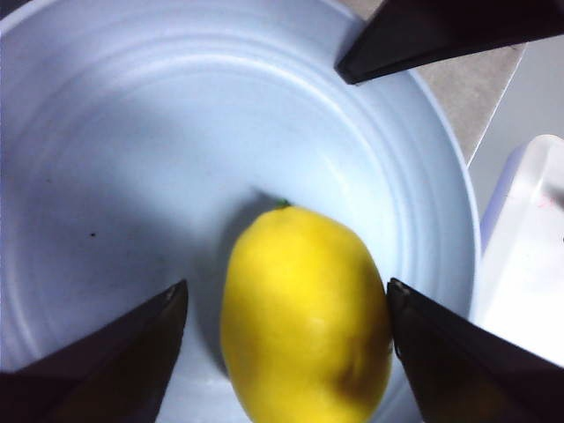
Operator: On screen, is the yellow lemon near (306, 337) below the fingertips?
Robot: yes
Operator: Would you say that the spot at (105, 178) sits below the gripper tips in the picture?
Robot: no
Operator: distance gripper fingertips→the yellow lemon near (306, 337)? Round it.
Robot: 1 inch
